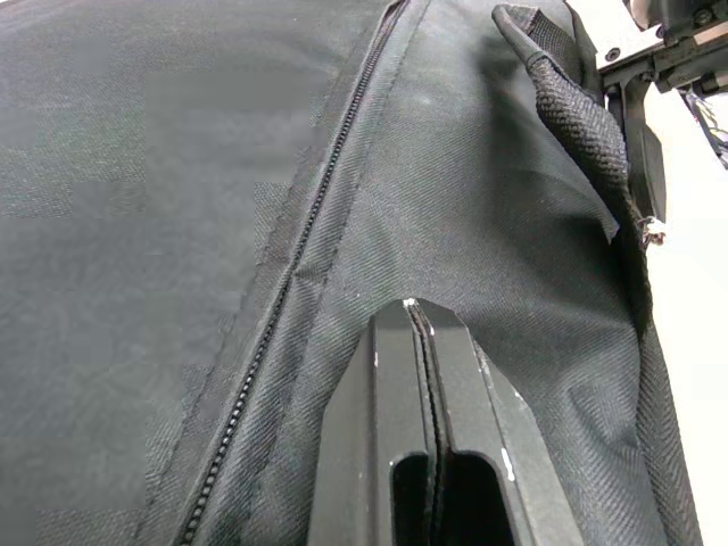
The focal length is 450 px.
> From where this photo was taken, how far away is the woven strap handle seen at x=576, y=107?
Around 12.9 cm
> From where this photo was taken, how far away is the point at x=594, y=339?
Around 10.7 cm
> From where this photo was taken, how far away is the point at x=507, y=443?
Around 6.1 cm
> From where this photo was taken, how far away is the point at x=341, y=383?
Around 7.1 cm
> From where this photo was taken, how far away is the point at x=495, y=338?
Around 10.4 cm
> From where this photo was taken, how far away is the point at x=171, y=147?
Around 12.0 cm
